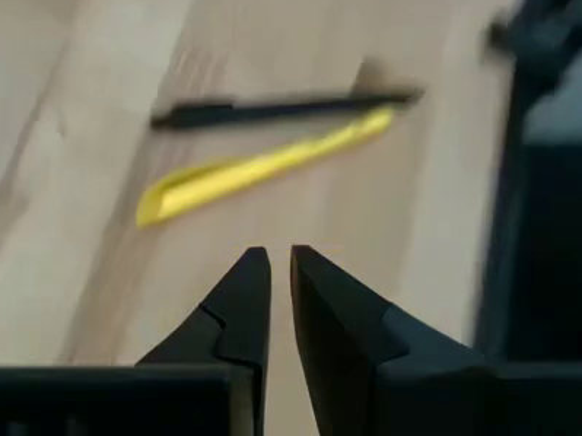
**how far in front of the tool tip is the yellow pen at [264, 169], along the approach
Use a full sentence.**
The remaining forward travel before the fingers are even with the yellow pen at [264, 169] is 10.9 centimeters.

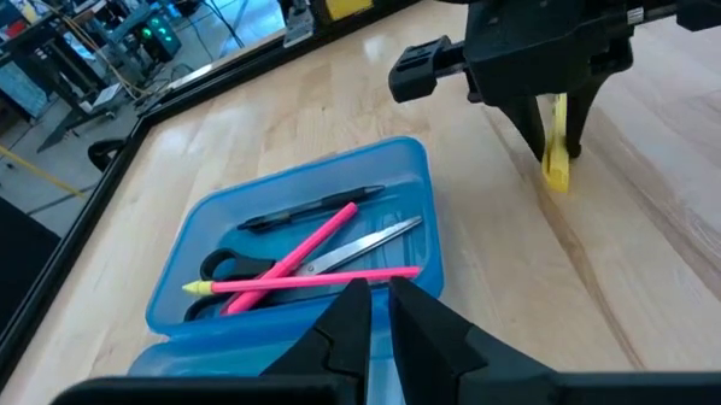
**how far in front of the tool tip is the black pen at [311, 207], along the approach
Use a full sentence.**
The remaining forward travel before the fingers are even with the black pen at [311, 207] is 22.2 centimeters.

